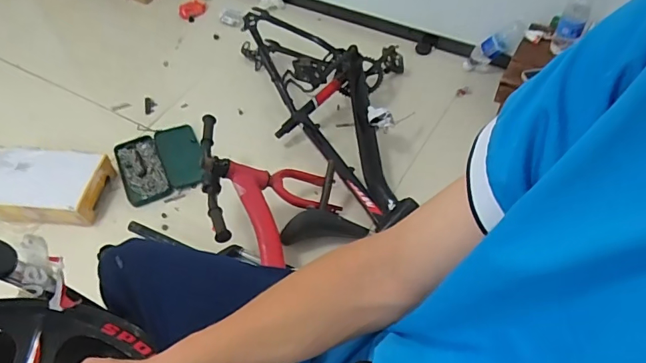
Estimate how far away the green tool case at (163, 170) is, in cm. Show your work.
Edges: (120, 175), (202, 151)
True size ≈ 25.7 cm
Size in pixels = sqrt((202 - 120)^2 + (175 - 151)^2) = 85 px
Focal length ≈ 460 px
Depth = focal length * true size / size in pixels = 460 * 25.7 / 85 = 139.1 cm
